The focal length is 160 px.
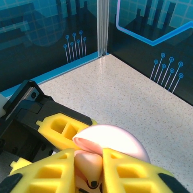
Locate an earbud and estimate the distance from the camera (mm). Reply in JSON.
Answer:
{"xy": [88, 166], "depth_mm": 85}

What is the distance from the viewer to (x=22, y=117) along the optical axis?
0.362 ft

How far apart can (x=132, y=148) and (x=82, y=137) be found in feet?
0.09

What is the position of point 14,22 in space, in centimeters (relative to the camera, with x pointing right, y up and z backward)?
(-29.8, 27.1, -55.1)

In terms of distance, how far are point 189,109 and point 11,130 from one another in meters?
0.62

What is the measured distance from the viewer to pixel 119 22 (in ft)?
2.35

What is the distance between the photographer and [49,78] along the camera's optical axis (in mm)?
728

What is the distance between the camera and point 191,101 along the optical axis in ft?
1.95

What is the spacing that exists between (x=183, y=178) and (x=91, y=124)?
43.4 centimetres

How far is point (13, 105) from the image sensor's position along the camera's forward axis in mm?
126

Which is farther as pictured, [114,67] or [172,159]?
[114,67]

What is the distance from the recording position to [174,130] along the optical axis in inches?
20.66

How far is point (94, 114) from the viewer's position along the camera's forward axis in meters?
0.57

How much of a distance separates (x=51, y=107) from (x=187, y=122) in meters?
0.56

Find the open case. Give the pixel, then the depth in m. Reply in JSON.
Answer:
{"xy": [115, 138], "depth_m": 0.087}

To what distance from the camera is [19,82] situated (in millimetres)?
700

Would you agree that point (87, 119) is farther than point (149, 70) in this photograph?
No

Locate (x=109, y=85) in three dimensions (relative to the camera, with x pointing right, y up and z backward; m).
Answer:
(0.056, 0.047, -0.678)

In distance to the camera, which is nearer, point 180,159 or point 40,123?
point 40,123
